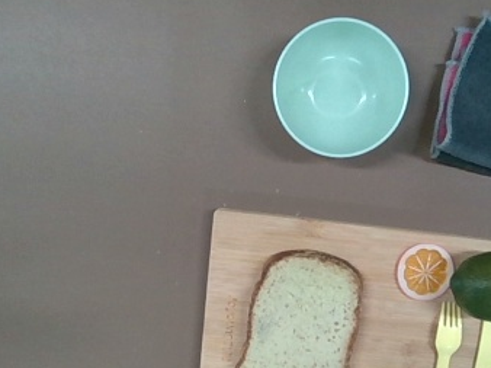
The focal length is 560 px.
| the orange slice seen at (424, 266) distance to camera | 21.9 in. |
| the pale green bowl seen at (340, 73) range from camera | 20.7 in. |
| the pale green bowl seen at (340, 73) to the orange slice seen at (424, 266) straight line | 8.0 in. |
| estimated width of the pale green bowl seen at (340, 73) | 4.7 in. |
